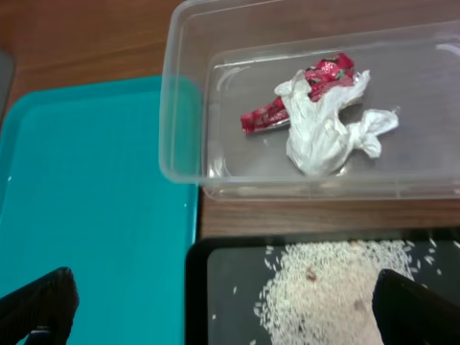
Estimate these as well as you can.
Q: Which way, and how far, should the hand shift sideways to be centered on the white tissue @ column 323, row 140?
A: 3.5 inches to the right
